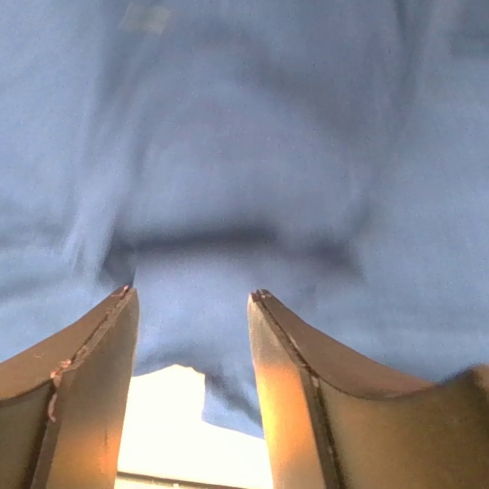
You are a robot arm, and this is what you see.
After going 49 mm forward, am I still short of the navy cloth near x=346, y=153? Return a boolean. true
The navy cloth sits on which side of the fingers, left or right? right
